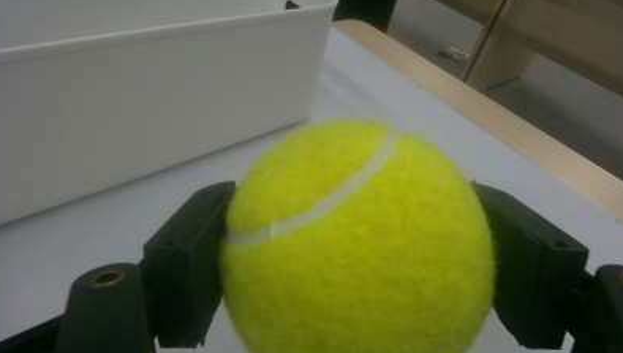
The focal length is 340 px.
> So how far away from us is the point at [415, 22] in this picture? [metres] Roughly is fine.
Depth: 2.20 m.
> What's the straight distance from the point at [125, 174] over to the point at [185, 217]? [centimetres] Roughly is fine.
Roughly 17 cm in a straight line.
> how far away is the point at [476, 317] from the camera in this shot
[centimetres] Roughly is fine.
Somewhere near 6 cm.
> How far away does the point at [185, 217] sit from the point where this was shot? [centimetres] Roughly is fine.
About 7 cm from the camera.
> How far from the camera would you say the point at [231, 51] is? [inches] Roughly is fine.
It's roughly 8 in from the lens.
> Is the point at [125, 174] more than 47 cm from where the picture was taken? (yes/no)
no
